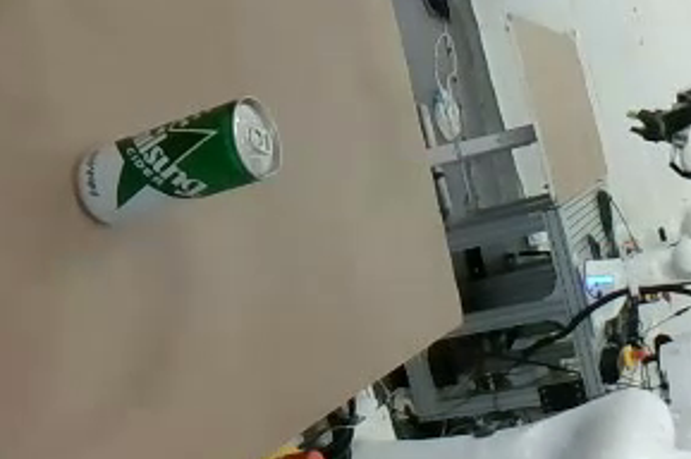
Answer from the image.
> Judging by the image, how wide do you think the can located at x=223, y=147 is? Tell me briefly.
I'd estimate 4.5cm.
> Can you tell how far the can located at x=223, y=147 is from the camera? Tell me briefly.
Maybe 49.1cm.
